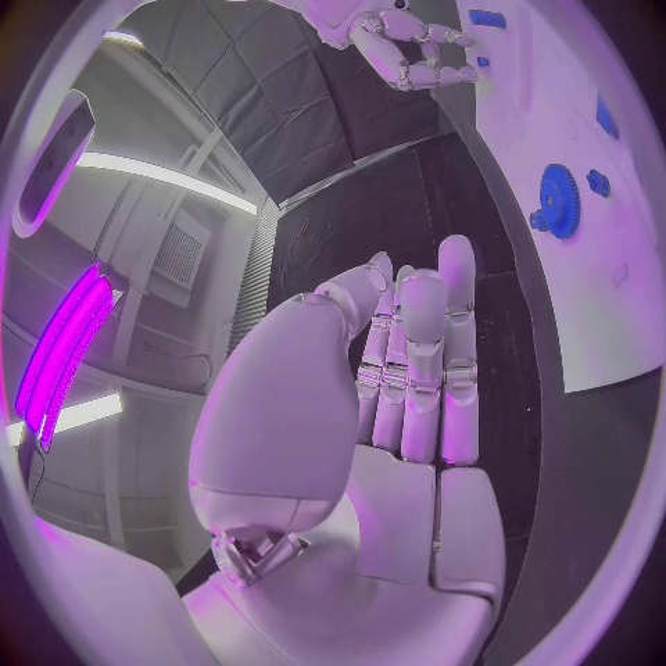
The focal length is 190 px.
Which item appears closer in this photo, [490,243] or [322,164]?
[490,243]

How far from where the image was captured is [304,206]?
4.156ft

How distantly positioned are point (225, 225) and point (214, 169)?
64.2 cm

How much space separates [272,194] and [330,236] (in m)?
0.636

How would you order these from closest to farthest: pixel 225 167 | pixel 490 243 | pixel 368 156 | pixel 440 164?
pixel 490 243 → pixel 440 164 → pixel 368 156 → pixel 225 167

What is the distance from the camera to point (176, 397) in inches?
49.27

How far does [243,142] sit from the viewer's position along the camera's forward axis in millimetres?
881

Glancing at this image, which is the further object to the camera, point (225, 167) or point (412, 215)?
point (225, 167)

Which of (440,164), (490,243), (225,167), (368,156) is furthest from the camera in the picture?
(225,167)

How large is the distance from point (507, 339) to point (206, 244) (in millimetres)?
2495

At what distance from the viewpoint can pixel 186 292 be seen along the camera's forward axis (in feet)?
5.006

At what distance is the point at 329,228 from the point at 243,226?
1.204m

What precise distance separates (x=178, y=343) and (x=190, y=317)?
0.835ft

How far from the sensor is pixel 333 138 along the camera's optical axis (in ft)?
3.050

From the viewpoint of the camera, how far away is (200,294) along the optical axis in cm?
163.8

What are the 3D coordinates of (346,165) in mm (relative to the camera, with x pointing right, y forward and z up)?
(64, 1094, 920)

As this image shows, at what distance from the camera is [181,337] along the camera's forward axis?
148.8 cm

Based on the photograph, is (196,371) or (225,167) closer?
(196,371)

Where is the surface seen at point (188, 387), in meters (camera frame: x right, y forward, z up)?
(-1.405, 1.431, -0.404)

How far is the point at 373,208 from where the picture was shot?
0.942m

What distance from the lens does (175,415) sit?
124.5cm

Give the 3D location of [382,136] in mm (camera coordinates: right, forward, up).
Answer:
(287, 927, 1000)

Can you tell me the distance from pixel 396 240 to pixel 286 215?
0.946m
